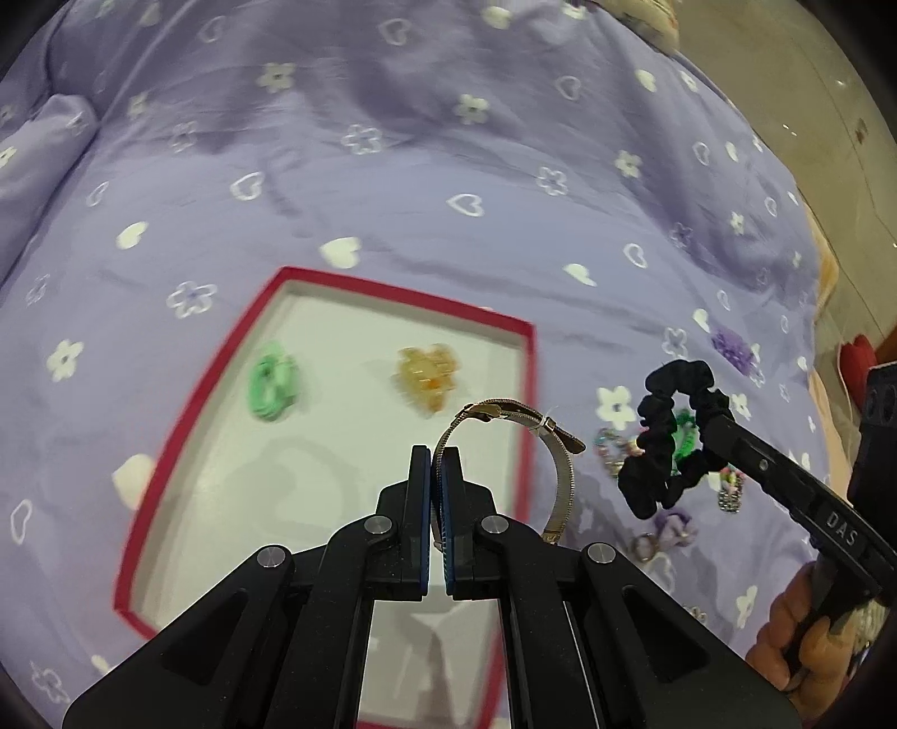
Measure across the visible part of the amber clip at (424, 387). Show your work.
Physical span ≈ 4.3 cm
Endpoints: (422, 410), (430, 347)
Span in the image = √((430 − 422)² + (410 − 347)²) = 64 px
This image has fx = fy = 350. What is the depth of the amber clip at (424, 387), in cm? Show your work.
Depth = focal length × physical span ÷ span in the image = 350 × 4.3 ÷ 64 = 23.5 cm
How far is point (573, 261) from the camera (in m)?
0.349
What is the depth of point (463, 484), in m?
0.098
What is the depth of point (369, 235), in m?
0.315
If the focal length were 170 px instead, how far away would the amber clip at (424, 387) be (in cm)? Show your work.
Depth = focal length × physical span ÷ span in the image = 170 × 4.3 ÷ 64 = 11.4 cm
